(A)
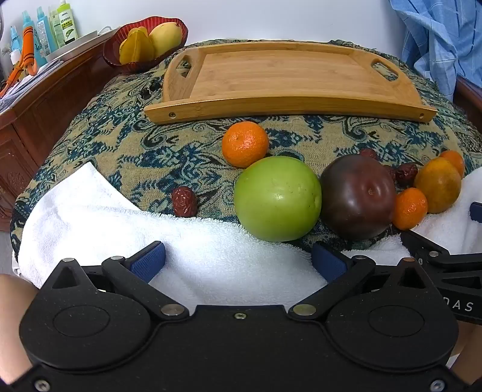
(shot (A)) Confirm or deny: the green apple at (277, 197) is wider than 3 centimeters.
Yes

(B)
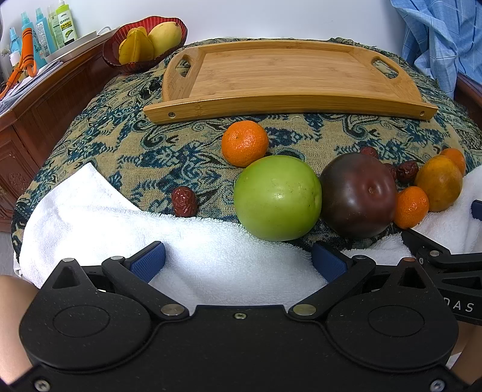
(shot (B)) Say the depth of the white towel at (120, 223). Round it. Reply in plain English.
Estimated at 16 centimeters.

